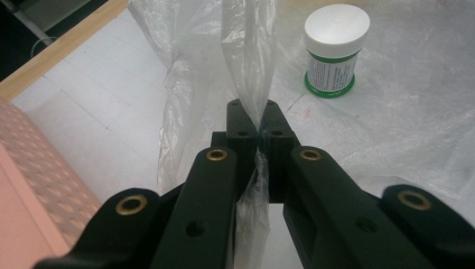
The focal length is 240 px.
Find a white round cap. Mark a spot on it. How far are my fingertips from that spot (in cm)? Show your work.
Where the fingertips would meet: pixel (248, 124), depth ≈ 10.8 cm
White round cap: pixel (337, 25), depth ≈ 15.4 cm
Ahead = object depth - fingertip depth = 15.4 - 10.8 = 4.6 cm
Right of the fingertips ≈ 5.9 cm
Down from the fingertips ≈ -6.5 cm
Straight-line distance = sqrt(ahead^2 + right^2 + down^2) = sqrt(4.6^2 + 5.9^2 + (-6.5)^2) = 9.9 cm
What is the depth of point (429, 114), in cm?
17.0
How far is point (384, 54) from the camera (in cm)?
20.4
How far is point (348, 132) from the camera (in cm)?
17.5
